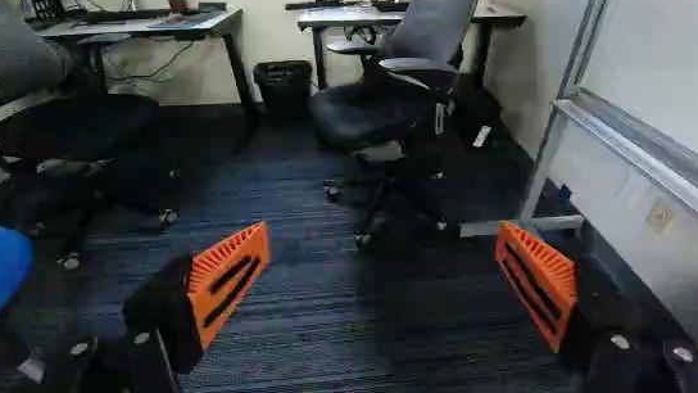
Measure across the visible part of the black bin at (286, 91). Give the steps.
Real span ~ 31.8 cm
Edges: (262, 94), (310, 90)
Span in the image = sqrt((310 - 262)**2 + (94 - 90)**2) = 48 px
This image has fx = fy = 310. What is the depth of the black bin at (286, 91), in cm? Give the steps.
Depth = focal length * real span / span in the image = 310 * 31.8 / 48 = 205.4 cm
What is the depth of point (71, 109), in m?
1.257
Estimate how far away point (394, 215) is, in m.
1.457
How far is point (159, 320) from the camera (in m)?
0.106
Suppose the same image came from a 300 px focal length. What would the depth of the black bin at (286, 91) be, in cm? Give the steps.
Depth = focal length * real span / span in the image = 300 * 31.8 / 48 = 198.8 cm
